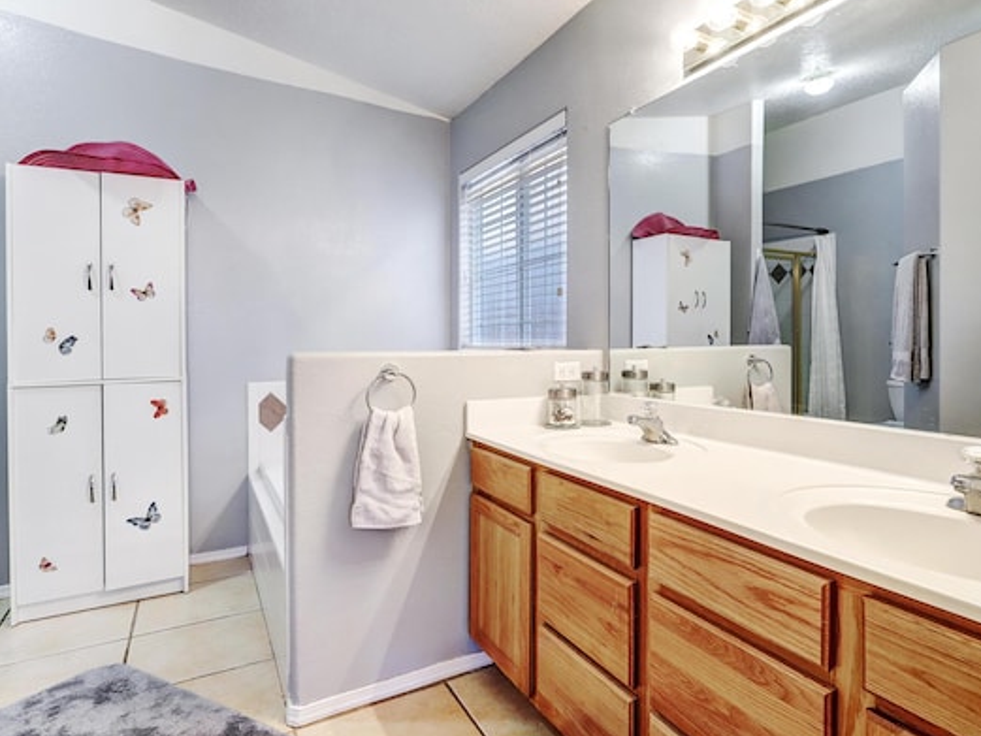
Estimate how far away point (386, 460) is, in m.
1.735
